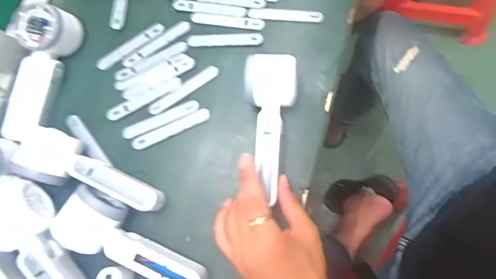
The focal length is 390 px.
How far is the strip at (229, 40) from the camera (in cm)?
49.7
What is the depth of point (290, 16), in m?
0.490
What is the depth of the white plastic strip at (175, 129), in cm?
46.6
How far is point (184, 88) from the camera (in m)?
0.480
